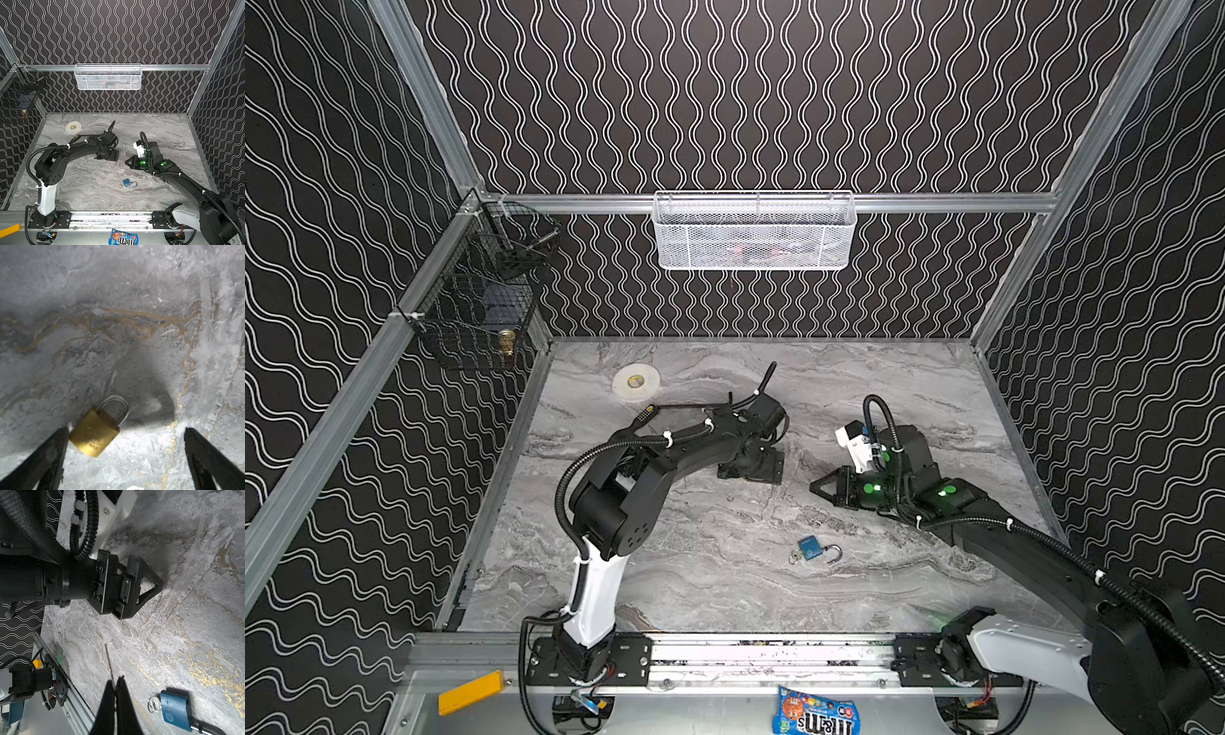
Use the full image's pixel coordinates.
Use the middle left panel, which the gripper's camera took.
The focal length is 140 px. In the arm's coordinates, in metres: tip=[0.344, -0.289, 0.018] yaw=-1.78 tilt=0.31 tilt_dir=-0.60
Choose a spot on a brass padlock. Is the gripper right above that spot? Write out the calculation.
Brass padlock: at (93, 434)
Where the gripper would land: (124, 430)
Gap right in the picture ≈ -0.022 m
Gap up in the picture ≈ 0.008 m (as if seen from straight overhead; perspective puts the point's pixel below the landing spot)
Picture right, in the arm's axes = (cos(yaw), sin(yaw)) = (cos(-1.78), sin(-1.78)) = (-0.208, -0.978)
Picture up, in the arm's axes = (-sin(yaw), cos(yaw)) = (0.978, -0.208)
Move = gap right × picture right + gap up × picture up = -0.022 × (-0.208, -0.978) + 0.008 × (0.978, -0.208) = (0.012, 0.020) m
Target = tip + move = (0.344, -0.289) + (0.012, 0.020) = (0.356, -0.269) m
Distance to move = √(0.012² + 0.020²) = 0.023 m
Lined up (within 0.02 m)? 0.023 ≥ 0.02, so no
